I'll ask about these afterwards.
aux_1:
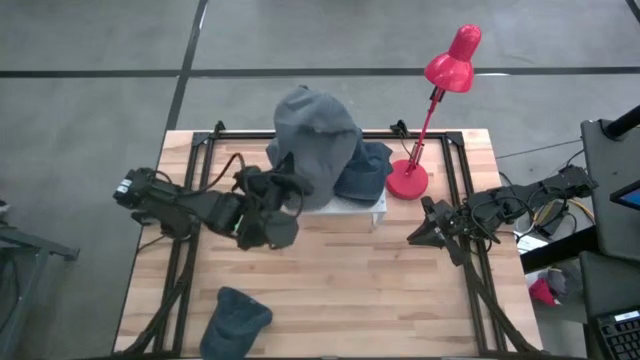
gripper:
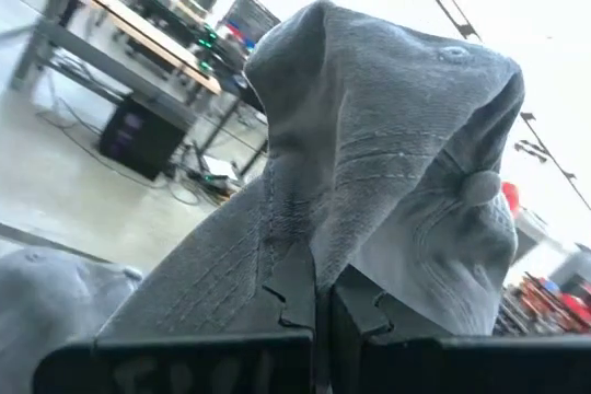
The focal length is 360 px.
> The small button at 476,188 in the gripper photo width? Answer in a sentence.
The physical width of the small button at 476,188 in the gripper photo comes out to 1.2 cm.
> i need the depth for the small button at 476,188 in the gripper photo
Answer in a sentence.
Looking through the camera, the small button at 476,188 in the gripper photo is about 12.0 cm away.
